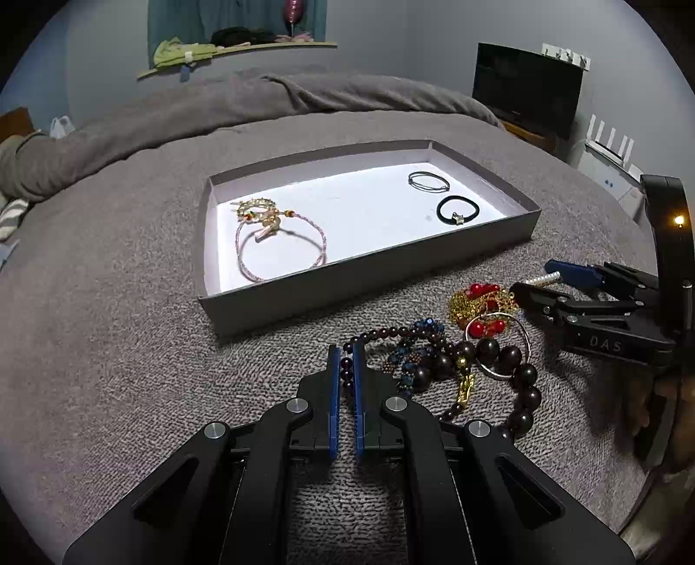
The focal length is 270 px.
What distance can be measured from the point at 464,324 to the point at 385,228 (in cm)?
10.9

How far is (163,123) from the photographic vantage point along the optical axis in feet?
1.521

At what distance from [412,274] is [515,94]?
1644 millimetres

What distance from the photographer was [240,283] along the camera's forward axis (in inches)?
7.12

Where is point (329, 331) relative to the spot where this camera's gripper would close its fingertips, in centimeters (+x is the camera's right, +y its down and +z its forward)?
(-1.1, -0.9, 2.4)

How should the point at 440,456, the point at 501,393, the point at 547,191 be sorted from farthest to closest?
the point at 547,191 → the point at 501,393 → the point at 440,456

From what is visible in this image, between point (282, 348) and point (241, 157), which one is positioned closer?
point (282, 348)

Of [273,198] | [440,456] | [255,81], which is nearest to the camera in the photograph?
[440,456]

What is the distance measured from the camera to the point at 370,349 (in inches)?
5.78

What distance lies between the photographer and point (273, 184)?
0.278 meters

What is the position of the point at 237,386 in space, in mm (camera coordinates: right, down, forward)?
(-59, 53, 128)

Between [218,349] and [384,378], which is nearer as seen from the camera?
[384,378]

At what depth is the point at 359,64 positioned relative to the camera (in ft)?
5.772

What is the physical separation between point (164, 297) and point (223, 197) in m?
0.140

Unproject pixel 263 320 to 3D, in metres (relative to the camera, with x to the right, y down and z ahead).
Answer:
(-0.050, 0.019, 0.152)

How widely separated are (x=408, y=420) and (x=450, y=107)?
94.4 cm

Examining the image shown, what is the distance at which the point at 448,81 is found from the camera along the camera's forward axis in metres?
1.444

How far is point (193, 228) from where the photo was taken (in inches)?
9.24

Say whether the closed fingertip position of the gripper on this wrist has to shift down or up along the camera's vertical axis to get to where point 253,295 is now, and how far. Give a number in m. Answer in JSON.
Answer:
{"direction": "up", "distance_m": 0.030}

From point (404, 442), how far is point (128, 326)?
199 mm

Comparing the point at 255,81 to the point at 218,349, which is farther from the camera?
the point at 255,81

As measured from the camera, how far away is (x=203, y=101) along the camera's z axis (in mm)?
493

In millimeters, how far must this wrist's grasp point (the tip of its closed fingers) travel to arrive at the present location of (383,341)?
29

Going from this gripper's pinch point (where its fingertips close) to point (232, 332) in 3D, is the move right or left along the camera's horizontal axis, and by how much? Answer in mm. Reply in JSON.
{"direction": "left", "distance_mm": 69}

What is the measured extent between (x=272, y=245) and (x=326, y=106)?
57.8 cm

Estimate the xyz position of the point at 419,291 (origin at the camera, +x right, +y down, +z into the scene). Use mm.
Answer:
(48, 3, 176)

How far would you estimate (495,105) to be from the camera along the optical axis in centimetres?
116.8
